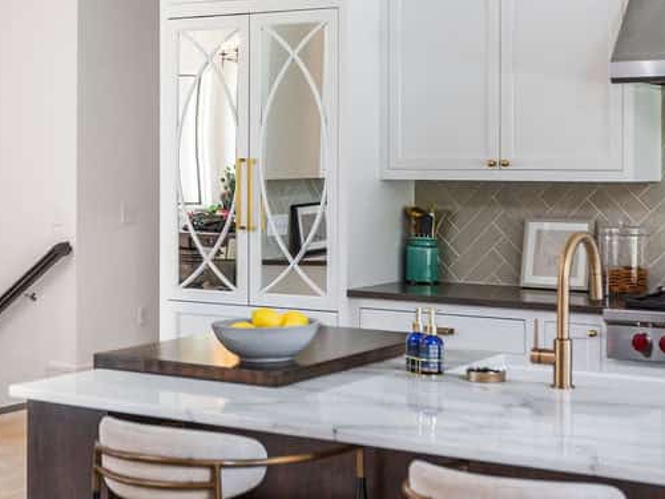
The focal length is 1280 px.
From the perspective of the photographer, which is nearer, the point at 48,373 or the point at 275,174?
the point at 275,174

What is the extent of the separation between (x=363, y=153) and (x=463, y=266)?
0.70 m

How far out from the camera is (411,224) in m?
5.56

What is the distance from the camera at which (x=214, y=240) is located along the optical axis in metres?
5.41

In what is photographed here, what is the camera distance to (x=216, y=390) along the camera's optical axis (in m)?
2.92

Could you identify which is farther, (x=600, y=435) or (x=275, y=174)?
(x=275, y=174)

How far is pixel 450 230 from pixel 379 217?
1.21ft

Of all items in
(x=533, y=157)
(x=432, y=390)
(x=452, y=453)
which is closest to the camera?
(x=452, y=453)

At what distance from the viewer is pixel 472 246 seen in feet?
18.0

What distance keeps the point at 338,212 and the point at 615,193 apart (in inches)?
42.7

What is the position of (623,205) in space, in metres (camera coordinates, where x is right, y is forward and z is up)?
(1.13, 5.12, 0.17)

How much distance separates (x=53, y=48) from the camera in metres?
6.97

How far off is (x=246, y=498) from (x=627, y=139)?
2441mm

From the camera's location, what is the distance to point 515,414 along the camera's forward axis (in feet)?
8.88

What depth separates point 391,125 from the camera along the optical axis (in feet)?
17.2

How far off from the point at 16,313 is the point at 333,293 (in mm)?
2677

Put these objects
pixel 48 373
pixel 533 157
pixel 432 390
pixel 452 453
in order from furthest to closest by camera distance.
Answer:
pixel 48 373, pixel 533 157, pixel 432 390, pixel 452 453

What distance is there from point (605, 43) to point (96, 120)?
3246 millimetres

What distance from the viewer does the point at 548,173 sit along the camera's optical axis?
4937 millimetres

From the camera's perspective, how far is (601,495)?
217 cm

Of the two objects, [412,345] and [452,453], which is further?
[412,345]

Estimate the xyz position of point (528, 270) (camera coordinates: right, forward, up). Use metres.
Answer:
(0.79, 5.25, -0.08)

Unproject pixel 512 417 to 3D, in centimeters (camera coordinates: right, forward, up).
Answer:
(37, 268, -34)
